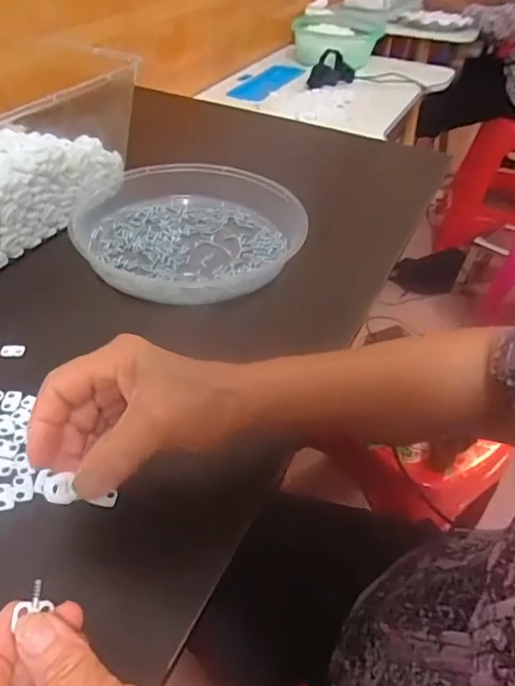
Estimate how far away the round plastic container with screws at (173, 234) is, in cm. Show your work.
Edges: (68, 231), (308, 231)
True span ≈ 25.1 cm
Span in the image = 308 − 68 = 240 px
Focal length ≈ 520 px
Depth = focal length × true span ÷ span in the image = 520 × 25.1 ÷ 240 = 54.4 cm
